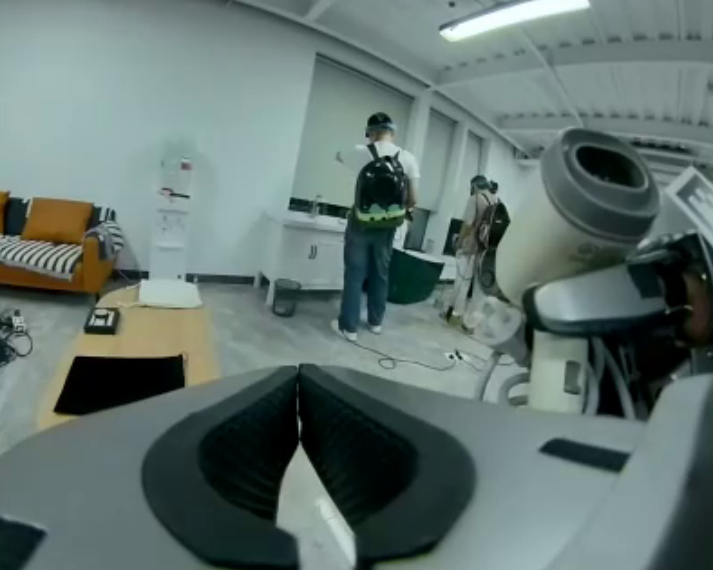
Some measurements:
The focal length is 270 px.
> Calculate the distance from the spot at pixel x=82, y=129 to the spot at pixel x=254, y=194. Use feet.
5.3 ft
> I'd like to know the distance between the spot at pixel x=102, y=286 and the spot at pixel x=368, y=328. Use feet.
6.9 ft
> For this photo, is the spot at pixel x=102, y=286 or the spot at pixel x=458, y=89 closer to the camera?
the spot at pixel x=102, y=286
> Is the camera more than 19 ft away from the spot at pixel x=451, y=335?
no
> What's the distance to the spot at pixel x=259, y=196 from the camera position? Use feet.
7.6 ft
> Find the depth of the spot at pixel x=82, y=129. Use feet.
4.0 ft
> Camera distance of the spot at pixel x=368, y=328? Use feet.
7.8 ft
